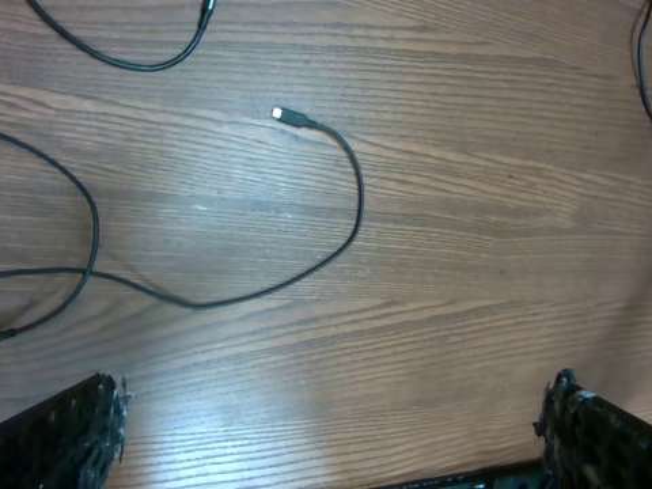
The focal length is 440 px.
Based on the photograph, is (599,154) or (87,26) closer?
(87,26)

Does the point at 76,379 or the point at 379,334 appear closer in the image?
the point at 76,379

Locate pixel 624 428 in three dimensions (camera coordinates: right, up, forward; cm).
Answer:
(5.0, -3.1, 7.1)

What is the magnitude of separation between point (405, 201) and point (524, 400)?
297 mm

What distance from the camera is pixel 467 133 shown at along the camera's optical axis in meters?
0.47

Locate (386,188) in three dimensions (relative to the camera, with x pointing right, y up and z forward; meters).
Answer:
(0.061, 0.057, 0.445)

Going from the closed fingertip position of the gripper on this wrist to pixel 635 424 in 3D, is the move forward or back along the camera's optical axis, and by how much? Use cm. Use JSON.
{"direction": "back", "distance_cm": 2.4}

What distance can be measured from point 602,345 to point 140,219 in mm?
577

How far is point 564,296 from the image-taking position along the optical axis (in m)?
0.54

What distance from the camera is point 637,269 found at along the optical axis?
579mm

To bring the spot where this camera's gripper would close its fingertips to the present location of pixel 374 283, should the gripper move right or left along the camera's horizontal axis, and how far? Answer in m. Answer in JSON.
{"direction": "right", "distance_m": 0.048}

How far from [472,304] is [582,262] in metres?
0.17

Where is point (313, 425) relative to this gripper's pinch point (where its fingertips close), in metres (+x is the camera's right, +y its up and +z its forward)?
(-0.014, -0.148, 0.347)

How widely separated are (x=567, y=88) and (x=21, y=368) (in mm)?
619

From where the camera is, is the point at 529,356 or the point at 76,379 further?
the point at 529,356

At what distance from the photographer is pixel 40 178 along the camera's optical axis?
1.135 ft

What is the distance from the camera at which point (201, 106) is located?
38.0cm

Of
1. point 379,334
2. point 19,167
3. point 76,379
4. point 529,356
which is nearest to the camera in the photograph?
point 19,167

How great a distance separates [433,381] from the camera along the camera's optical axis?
48.5 centimetres

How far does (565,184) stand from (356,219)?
0.28 meters

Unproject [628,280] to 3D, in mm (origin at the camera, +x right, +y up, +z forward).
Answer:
(405, -48, 574)

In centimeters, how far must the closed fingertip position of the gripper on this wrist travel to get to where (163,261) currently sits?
31.9

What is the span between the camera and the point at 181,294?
389mm

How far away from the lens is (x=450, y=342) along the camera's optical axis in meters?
0.49

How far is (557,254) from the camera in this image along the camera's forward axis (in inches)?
20.80

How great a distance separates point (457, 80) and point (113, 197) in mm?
353

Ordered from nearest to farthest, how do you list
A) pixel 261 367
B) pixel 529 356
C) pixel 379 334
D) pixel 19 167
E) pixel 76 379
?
1. pixel 19 167
2. pixel 76 379
3. pixel 261 367
4. pixel 379 334
5. pixel 529 356
